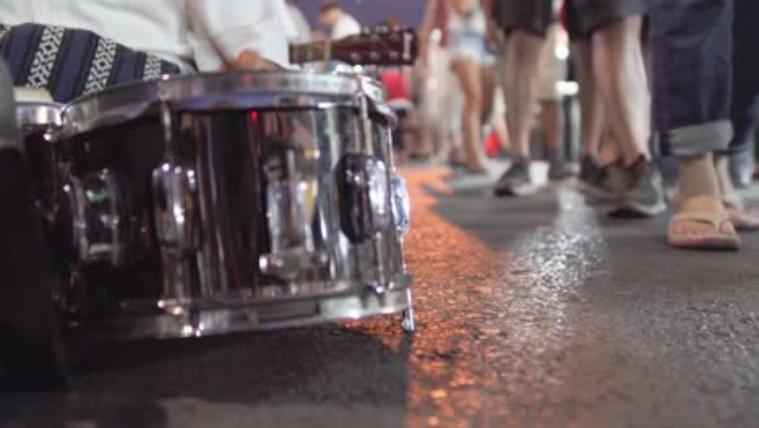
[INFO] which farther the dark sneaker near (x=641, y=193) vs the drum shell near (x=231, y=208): The dark sneaker.
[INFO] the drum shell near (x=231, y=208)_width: 32 cm.
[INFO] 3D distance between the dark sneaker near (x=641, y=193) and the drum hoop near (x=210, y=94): 171 cm.
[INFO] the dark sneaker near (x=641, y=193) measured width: 10 cm.
